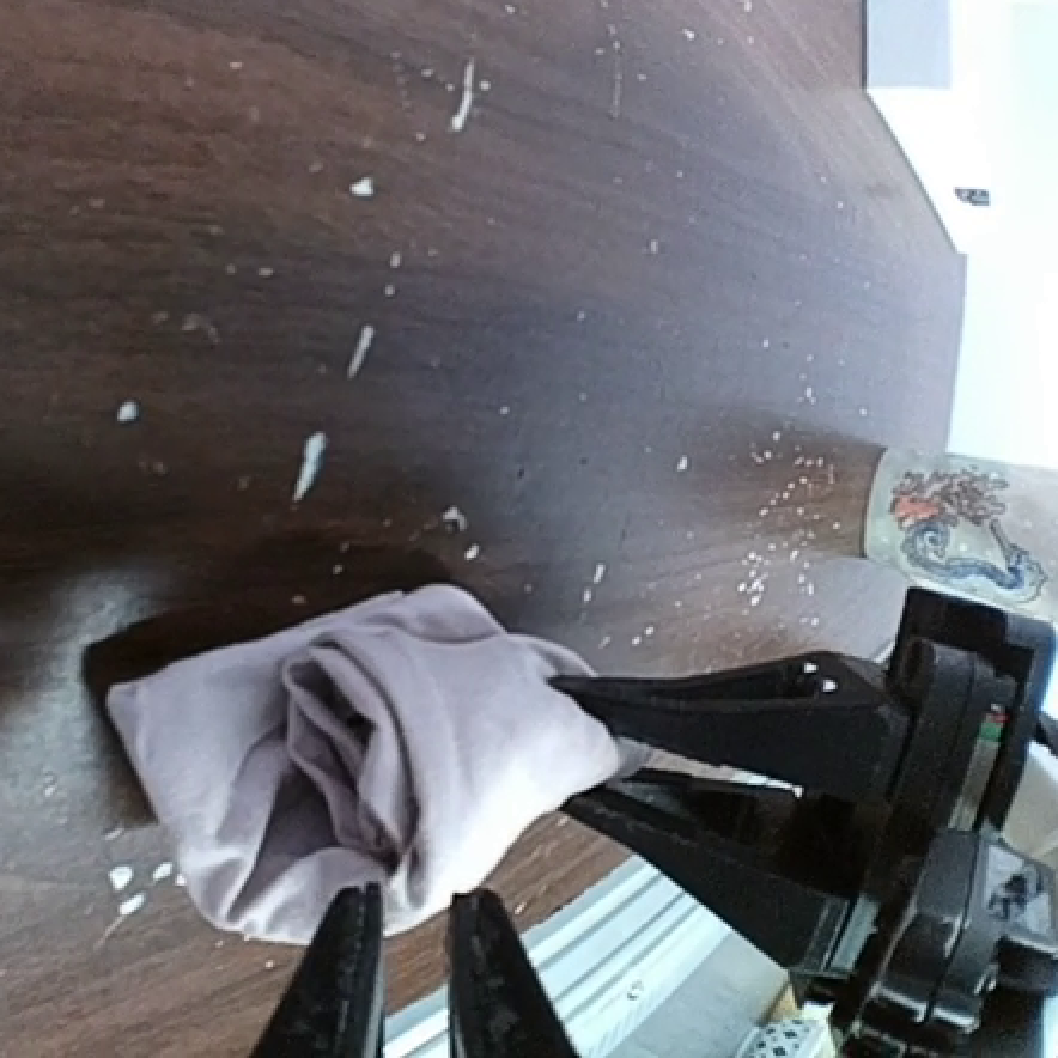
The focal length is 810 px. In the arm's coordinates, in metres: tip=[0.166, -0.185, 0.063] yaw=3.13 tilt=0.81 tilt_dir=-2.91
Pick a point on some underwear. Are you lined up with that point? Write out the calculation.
Underwear: at (345, 783)
Spot straight below the gripper: (256, 800)
Offset right in the image ≈ 0.012 m
Offset up in the image ≈ 0.001 m
Image right, in the arm's axes = (cos(yaw), sin(yaw)) = (cos(3.13), sin(3.13)) = (-1.000, 0.012)
Image up, in the arm's axes = (-sin(yaw), cos(yaw)) = (-0.012, -1.000)
Move = offset right · image right + offset up · image up = 0.012 · (-1.000, 0.012) + 0.001 · (-0.012, -1.000) = (-0.012, -0.001) m
Goal = tip + move = (0.166, -0.185) + (-0.012, -0.001) = (0.154, -0.186) m
Length of the move = √((-0.012)² + (-0.001)²) = 0.012 m
Lined up (within 0.02 m)? 0.012 < 0.02, so yes
